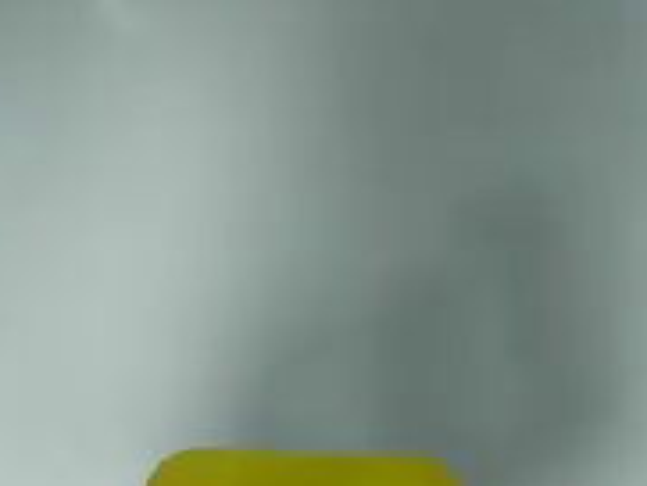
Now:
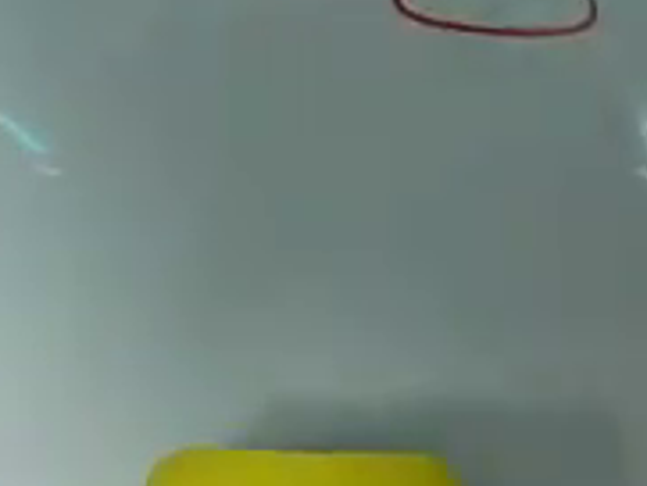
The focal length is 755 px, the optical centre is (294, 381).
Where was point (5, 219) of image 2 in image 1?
out of view
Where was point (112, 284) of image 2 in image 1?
out of view
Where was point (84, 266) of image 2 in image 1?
out of view
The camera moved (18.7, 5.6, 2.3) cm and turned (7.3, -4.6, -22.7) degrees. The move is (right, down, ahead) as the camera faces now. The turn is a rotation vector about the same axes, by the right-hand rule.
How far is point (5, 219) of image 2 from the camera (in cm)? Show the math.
In image 1: out of view, so can't triangulate
Depth by eye: about 14.9 cm
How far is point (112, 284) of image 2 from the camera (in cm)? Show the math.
In image 1: out of view, so can't triangulate
Depth by eye: about 14.6 cm
